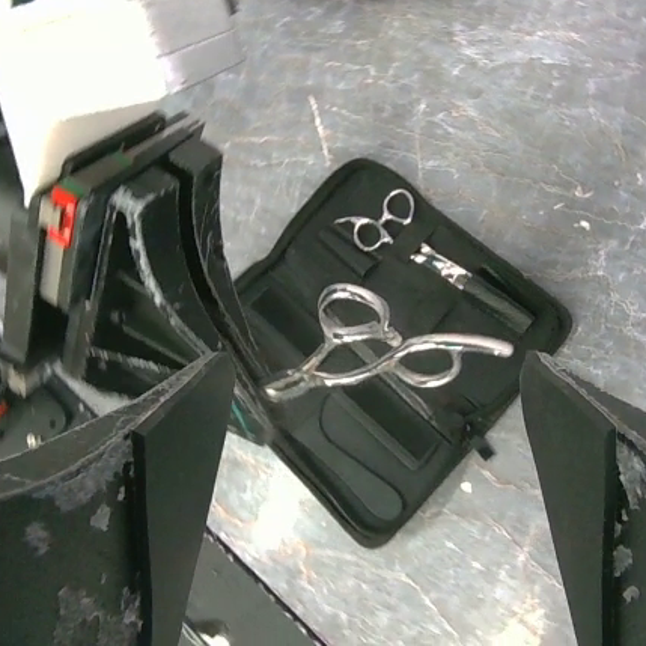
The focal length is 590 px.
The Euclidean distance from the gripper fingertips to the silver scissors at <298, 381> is 93 millimetres.
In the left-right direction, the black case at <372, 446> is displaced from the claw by 5 millimetres left.
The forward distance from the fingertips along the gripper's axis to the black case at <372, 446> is 101 millimetres.
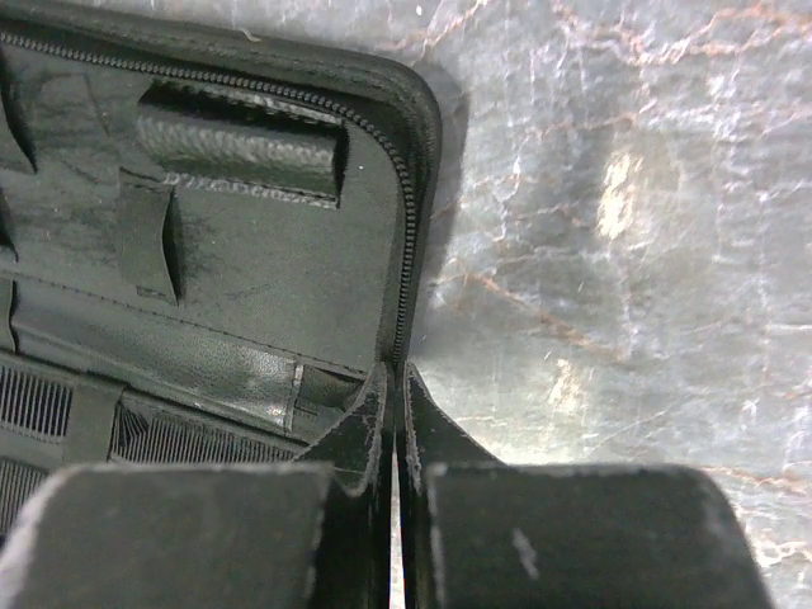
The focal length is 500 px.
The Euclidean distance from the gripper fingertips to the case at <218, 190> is 75 millimetres.
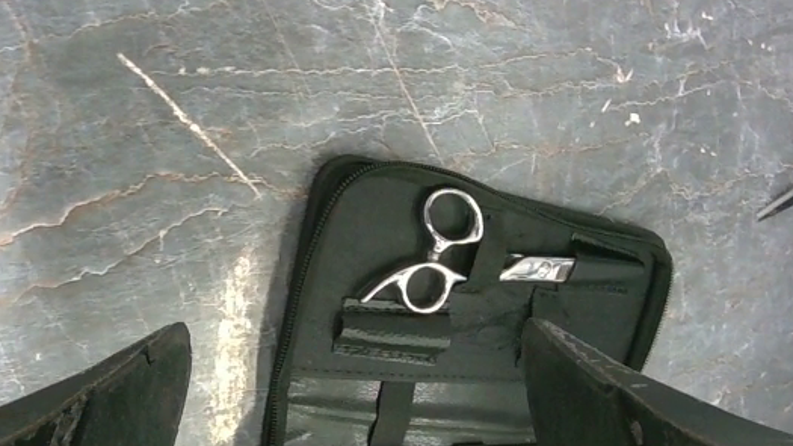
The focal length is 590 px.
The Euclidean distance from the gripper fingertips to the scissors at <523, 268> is 153 millimetres.
